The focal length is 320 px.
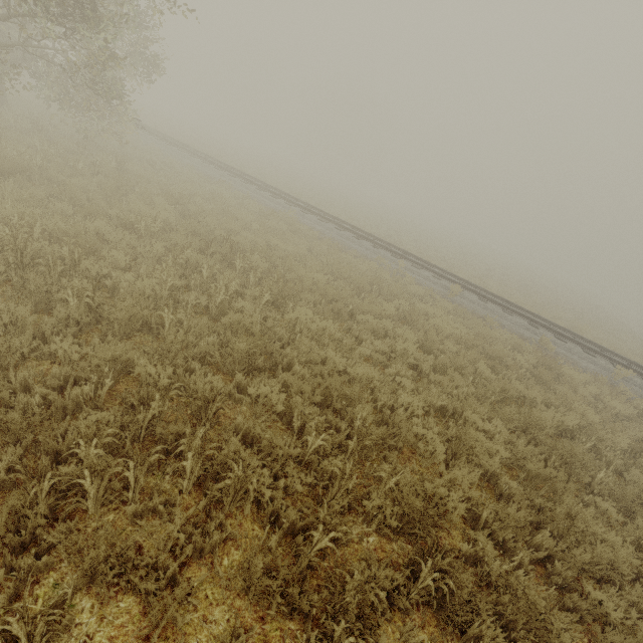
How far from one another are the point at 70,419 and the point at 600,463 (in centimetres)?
873

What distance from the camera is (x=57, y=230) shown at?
6.09 metres

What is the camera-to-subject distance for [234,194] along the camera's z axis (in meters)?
15.6

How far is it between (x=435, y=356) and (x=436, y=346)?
29 cm

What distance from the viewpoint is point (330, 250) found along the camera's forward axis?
12516 mm

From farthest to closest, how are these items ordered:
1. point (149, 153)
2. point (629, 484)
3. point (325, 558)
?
1. point (149, 153)
2. point (629, 484)
3. point (325, 558)

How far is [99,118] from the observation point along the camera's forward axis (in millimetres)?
12688

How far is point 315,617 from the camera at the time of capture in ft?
9.45

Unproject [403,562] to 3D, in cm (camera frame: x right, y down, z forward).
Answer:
(92, 269, 360)

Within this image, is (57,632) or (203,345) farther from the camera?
(203,345)

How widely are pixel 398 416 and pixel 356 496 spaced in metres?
1.42

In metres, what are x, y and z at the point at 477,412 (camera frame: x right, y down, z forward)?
(3.00, 1.74, 6.17)

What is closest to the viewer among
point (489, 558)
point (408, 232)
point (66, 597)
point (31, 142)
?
point (66, 597)

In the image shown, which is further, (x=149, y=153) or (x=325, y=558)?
(x=149, y=153)

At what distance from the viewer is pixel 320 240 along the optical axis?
581 inches

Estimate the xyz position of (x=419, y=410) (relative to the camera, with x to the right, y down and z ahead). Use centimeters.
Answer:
(170, 154, 557)

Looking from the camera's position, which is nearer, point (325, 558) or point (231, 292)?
point (325, 558)

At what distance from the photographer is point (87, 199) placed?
29.8 ft

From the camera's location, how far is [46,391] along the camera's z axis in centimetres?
354

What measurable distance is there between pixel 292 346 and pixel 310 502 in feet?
9.59

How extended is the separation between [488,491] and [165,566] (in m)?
4.64
